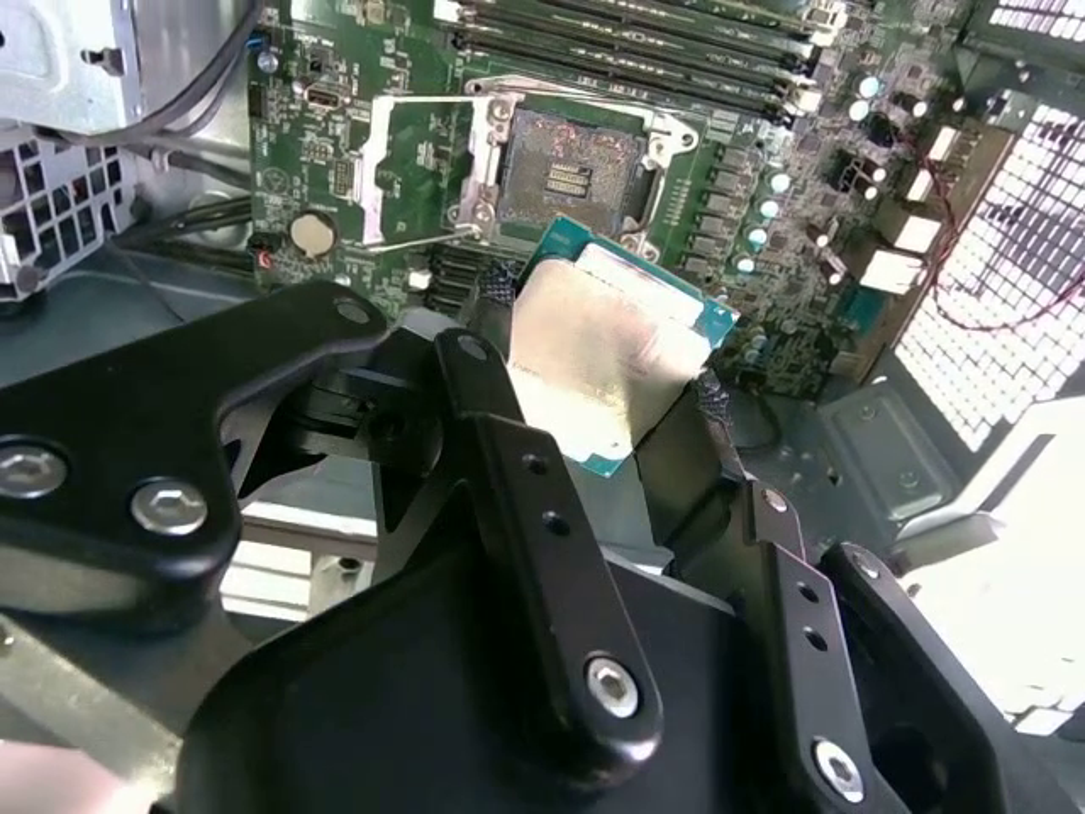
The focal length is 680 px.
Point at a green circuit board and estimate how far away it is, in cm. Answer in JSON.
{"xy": [612, 80], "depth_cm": 28.0}
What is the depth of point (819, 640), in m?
0.09
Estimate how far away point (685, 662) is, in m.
0.08
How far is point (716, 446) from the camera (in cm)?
13.3
